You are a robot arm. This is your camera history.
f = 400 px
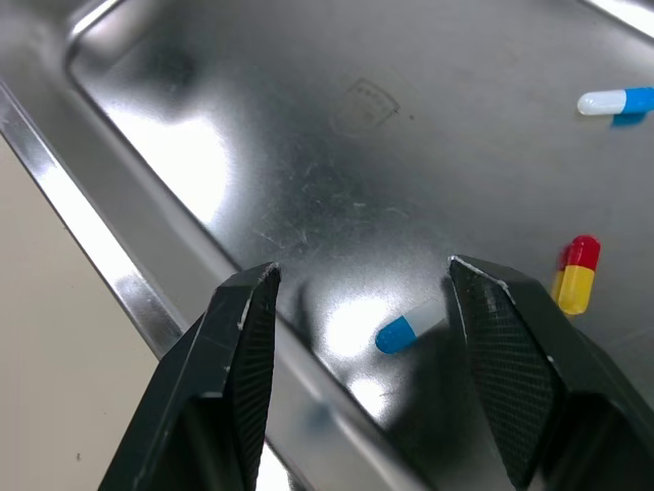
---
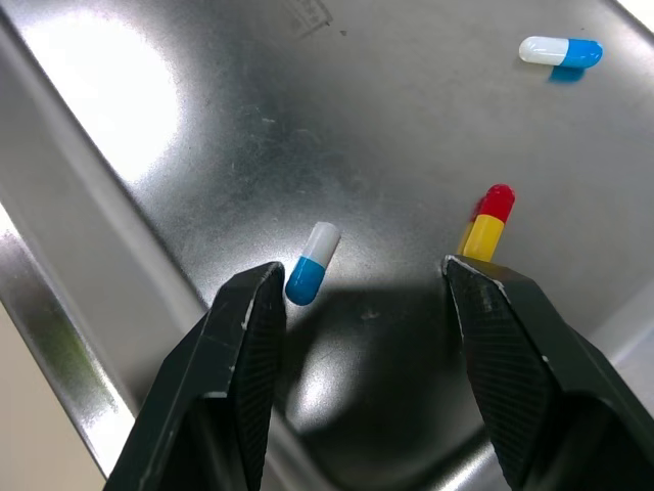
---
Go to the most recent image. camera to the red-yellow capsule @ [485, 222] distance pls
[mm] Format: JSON {"value_mm": 102}
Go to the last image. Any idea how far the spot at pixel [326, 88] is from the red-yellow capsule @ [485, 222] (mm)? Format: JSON {"value_mm": 59}
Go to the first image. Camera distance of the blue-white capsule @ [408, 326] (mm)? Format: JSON {"value_mm": 114}
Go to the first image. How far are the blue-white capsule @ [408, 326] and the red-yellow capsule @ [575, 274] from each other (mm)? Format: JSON {"value_mm": 48}
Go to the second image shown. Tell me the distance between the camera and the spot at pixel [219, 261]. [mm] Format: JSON {"value_mm": 103}
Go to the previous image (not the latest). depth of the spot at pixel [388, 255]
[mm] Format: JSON {"value_mm": 123}
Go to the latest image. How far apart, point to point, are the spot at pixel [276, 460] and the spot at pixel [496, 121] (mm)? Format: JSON {"value_mm": 106}
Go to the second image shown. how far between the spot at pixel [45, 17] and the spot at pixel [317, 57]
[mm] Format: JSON {"value_mm": 85}
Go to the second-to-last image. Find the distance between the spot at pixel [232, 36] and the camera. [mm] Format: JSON {"value_mm": 164}
